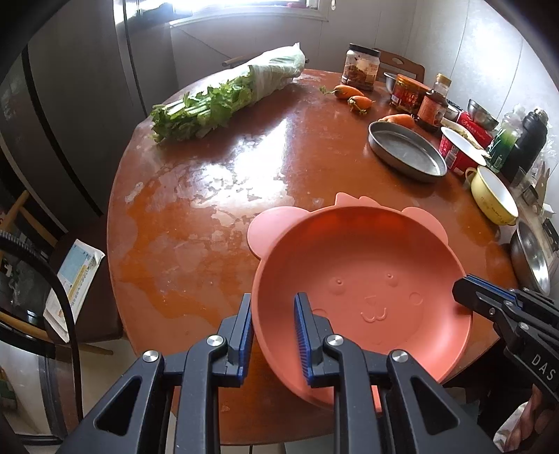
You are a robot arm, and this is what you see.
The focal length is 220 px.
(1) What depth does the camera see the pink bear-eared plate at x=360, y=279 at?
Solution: 14.3 centimetres.
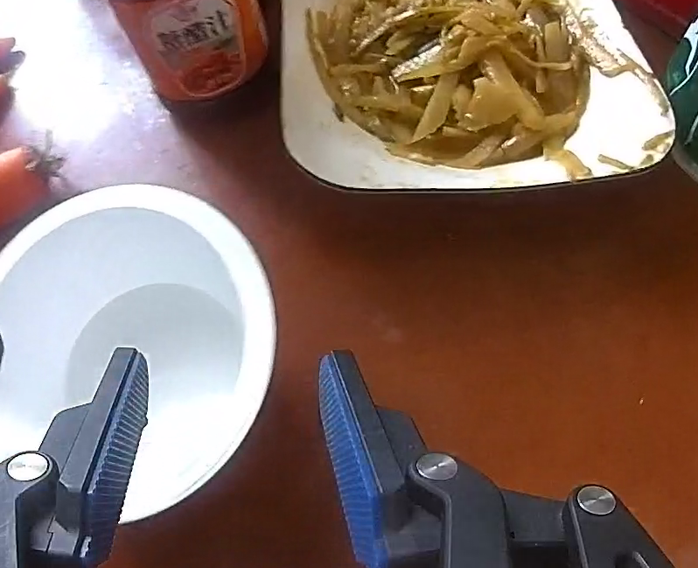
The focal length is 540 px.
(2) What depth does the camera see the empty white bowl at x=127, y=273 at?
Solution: 19.2 centimetres.
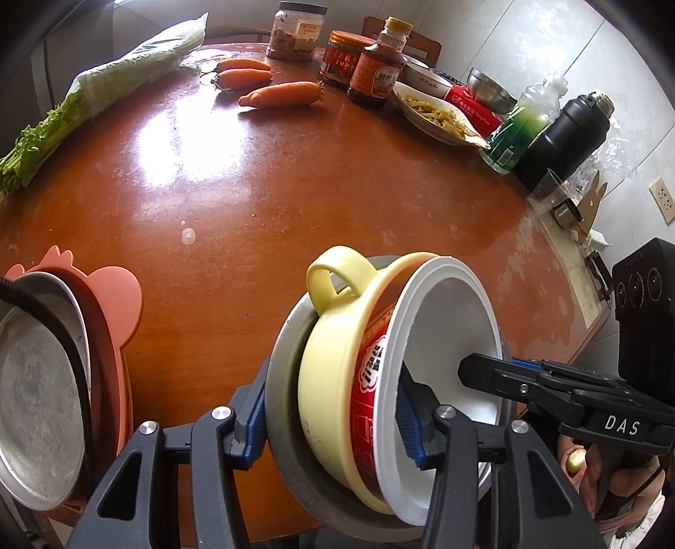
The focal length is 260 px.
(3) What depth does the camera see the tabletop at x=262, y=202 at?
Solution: 18.1 centimetres.
